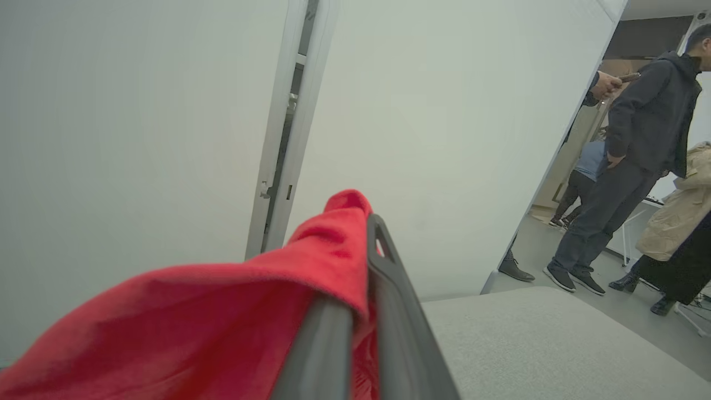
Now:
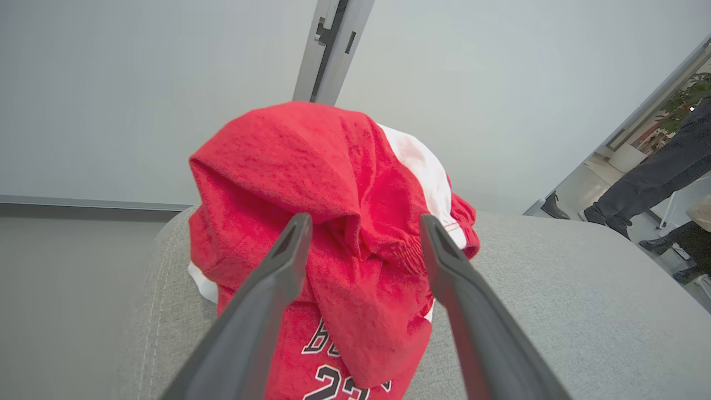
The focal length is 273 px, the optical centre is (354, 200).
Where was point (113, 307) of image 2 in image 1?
out of view
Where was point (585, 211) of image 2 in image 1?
[548, 267]
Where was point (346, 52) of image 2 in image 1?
[287, 199]
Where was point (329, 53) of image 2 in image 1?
[273, 202]
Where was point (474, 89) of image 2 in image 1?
[398, 201]
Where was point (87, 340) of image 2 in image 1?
out of view
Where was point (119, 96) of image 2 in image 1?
[98, 267]
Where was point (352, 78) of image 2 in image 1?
[296, 215]
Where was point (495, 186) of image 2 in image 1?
[447, 269]
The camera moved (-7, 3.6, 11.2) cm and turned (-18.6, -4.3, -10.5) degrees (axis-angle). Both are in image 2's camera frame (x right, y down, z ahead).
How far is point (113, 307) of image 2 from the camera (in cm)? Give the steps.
Same point in image 1: out of view, so can't triangulate
Estimated depth ≈ 45.8 cm
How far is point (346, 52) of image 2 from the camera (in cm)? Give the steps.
Same point in image 1: (287, 199)
Lens distortion: small
Without the rotation = (287, 199) rotated by (18.6, 4.3, 10.5) degrees = (315, 97)
Parallax in y = 97 − 52 = 45 px
Pixels from centre = 97 − 200 = -103 px
Depth = (focal length × move down − pixels from centre × move ahead) ÷ parallax = (273 × 3.6 − (-103) × 11.2) ÷ 45 = (982.8 − (-1153.6)) ÷ 45 = 2136.4 ÷ 45 = 47.5 cm
